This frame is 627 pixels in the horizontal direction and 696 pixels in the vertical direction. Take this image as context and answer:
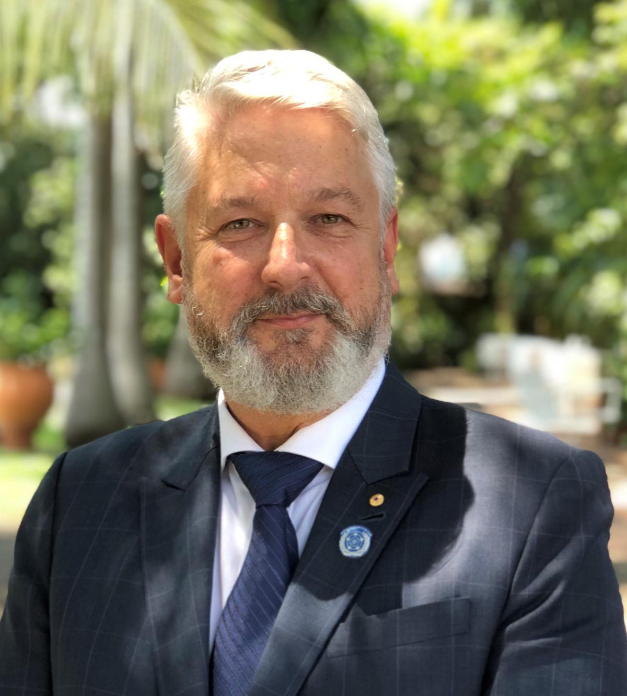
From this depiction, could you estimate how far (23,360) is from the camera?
12.0 metres

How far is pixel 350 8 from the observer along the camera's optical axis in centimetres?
1343

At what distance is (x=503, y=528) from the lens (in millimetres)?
1644

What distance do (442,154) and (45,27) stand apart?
16913 millimetres

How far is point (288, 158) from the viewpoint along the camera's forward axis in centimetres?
174

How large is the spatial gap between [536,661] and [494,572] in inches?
5.7

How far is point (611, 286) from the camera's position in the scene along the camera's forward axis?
12406 mm

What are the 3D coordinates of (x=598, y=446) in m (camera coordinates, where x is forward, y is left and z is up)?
(12.70, -3.45, -1.19)

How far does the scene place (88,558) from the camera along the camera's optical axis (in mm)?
1842

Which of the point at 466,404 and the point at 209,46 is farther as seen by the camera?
the point at 209,46

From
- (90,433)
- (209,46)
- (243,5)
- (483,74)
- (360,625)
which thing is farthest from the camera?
(483,74)

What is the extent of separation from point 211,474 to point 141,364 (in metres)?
10.3

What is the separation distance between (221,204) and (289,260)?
0.55 ft

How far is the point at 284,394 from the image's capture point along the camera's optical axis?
1.79m

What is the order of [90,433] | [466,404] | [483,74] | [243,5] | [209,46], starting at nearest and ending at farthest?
[466,404]
[209,46]
[243,5]
[90,433]
[483,74]

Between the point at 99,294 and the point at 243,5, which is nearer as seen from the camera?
the point at 243,5

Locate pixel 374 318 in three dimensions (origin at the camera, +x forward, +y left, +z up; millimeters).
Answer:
(1840, -108, 52)

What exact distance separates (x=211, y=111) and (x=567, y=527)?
36.0 inches

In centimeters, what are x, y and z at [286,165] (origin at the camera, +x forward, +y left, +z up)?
(174, 5, 30)

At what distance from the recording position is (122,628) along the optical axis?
5.78ft

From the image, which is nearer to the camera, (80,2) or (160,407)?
(80,2)

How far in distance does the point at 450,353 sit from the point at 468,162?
540 inches

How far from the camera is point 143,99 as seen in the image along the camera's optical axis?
18.4 ft
